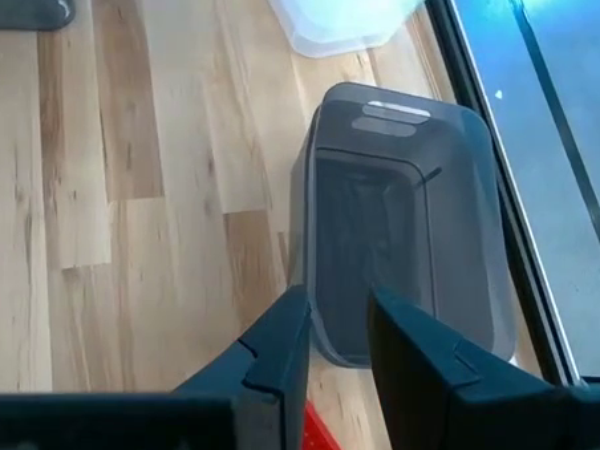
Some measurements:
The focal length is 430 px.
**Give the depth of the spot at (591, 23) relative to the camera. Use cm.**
216

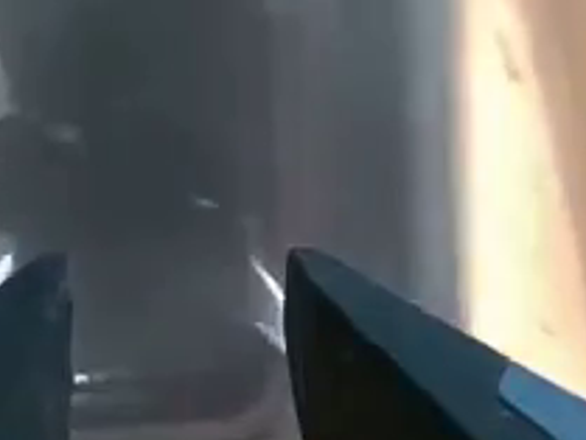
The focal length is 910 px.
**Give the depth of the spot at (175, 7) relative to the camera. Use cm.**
26

